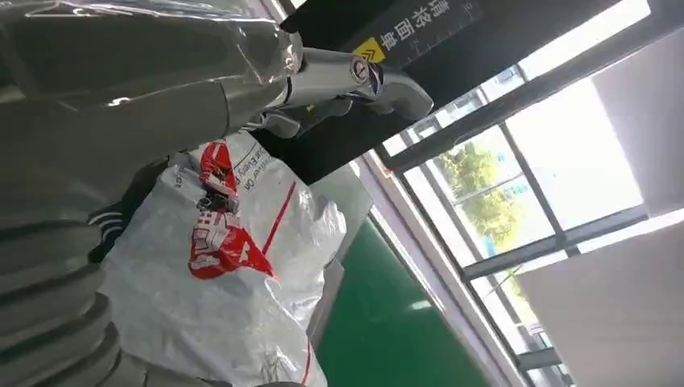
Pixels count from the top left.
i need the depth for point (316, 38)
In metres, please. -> 0.33
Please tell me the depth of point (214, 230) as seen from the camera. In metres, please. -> 0.22
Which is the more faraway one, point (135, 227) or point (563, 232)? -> point (563, 232)
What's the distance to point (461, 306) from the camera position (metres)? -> 2.41
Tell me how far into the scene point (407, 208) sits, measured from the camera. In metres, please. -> 2.37
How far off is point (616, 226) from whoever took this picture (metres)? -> 1.95
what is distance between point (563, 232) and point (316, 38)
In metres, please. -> 2.25
